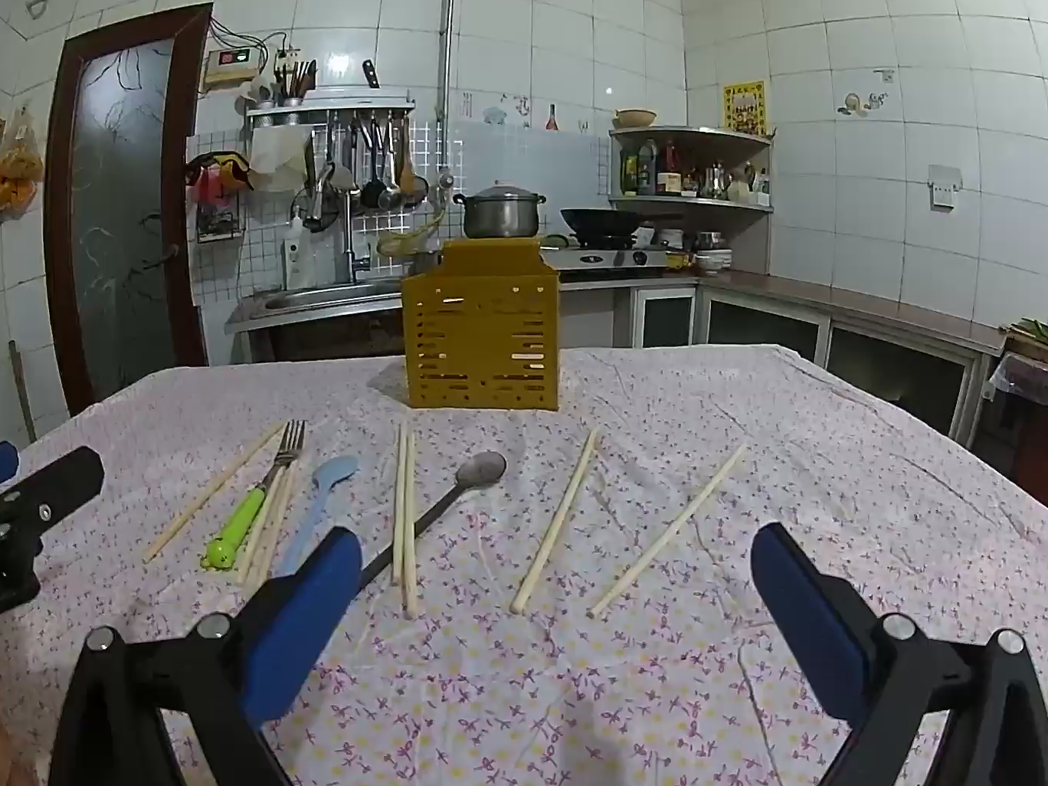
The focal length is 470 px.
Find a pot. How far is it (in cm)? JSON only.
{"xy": [499, 212], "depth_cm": 137.8}
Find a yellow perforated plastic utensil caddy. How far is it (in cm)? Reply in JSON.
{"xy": [477, 316], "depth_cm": 43.3}
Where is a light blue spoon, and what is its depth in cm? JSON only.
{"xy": [342, 468], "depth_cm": 33.3}
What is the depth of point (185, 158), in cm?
106.8
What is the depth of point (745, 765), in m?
0.122
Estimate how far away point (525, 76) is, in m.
1.639
